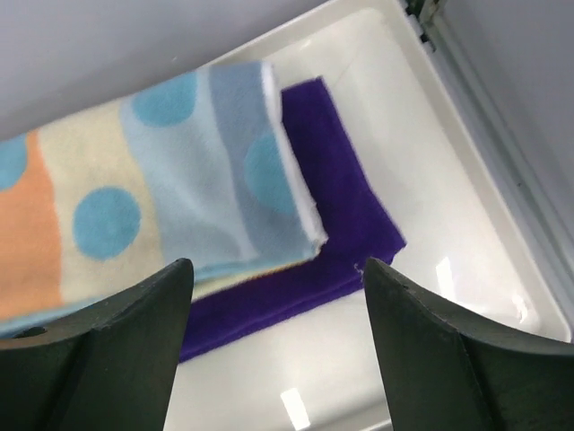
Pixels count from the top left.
1. Tell me the sideways offset of the white tray at (x=430, y=180) relative to the end effector. I need it in centimetres. Roughly is fine.
Right 11 cm
2. Please say whether the purple towel at (x=341, y=207) lies to the right of the robot's hand. (Y/N)
Y
3. Quick one: lateral offset from the jaws to the dotted towel at (x=134, y=207) (centimetres)? Roughly is fine.
Left 9 cm
4. Forward distance along the approach axis, fingertips to the white tray at (x=430, y=180) (centimetres)? Roughly is fine.
11 cm
5. How far forward must the end effector still travel before its fingertips come level with the purple towel at (x=341, y=207) (centimetres)? Roughly is fine.
8 cm
